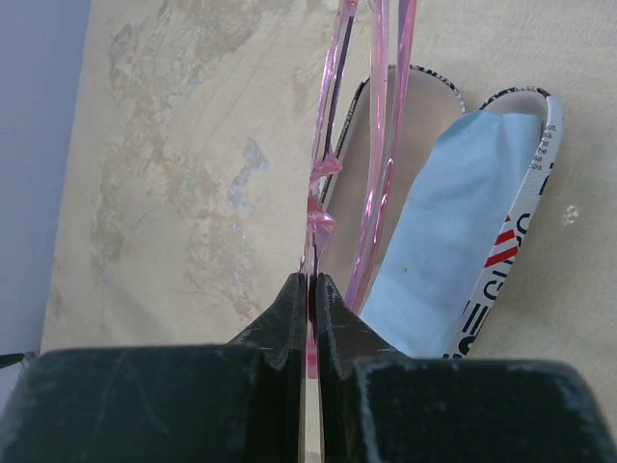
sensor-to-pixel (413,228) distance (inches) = 8
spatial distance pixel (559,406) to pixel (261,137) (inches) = 11
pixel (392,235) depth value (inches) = 9
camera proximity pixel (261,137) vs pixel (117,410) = pixel (117,410)
